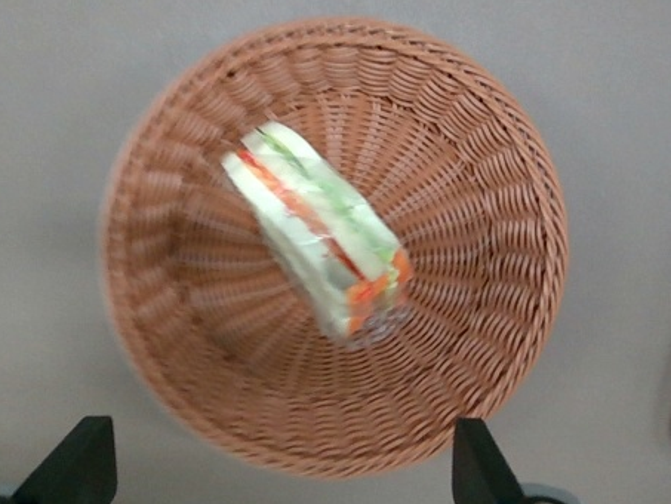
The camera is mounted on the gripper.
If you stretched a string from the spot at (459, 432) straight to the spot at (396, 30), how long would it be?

26.5cm

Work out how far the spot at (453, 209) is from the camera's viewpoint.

40.2cm

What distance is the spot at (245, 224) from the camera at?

40.2cm

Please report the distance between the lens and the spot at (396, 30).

33.8cm

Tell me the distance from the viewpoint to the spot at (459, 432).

13.8cm

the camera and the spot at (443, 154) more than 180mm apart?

Yes

